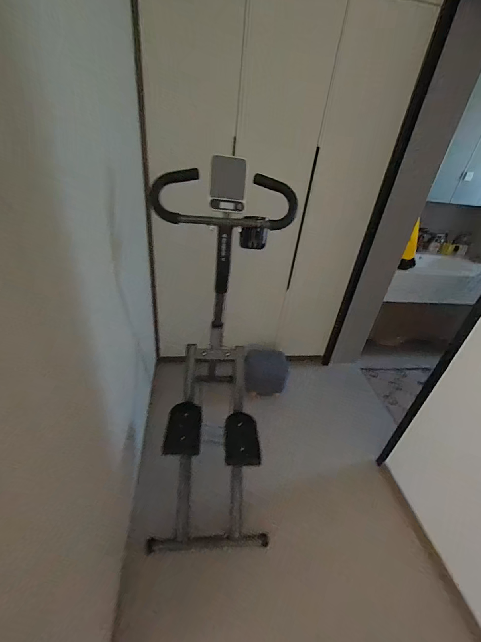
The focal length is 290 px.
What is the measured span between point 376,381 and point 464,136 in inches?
73.77

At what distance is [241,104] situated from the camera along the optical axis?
1354mm

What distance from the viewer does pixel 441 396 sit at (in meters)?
1.217

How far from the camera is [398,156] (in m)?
1.522

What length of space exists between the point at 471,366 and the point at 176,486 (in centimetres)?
127.3

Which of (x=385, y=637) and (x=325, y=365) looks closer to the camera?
(x=385, y=637)

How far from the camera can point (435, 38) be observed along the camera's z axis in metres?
1.271

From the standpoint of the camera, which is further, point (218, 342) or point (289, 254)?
point (289, 254)

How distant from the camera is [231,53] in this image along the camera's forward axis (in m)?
1.258

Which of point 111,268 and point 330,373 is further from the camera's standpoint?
point 330,373

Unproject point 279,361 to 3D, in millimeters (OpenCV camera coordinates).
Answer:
(269, 277, 1998)

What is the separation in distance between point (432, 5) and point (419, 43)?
12.1 centimetres

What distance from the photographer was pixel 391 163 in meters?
1.538

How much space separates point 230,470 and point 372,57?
6.356 ft

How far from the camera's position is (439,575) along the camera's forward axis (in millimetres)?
1159

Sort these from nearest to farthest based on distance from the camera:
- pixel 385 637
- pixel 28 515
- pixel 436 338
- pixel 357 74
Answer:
pixel 28 515
pixel 385 637
pixel 357 74
pixel 436 338

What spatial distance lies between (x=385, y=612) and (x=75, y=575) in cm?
109.1

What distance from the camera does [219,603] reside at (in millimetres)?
1120

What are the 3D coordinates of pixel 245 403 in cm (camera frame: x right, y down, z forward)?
(3.0, 54.3, 191.5)

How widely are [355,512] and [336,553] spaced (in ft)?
0.591

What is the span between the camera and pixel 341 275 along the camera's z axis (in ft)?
6.181

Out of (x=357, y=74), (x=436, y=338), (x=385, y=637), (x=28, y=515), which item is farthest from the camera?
(x=436, y=338)

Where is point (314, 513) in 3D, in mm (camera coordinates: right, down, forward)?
(330, 859, 1289)
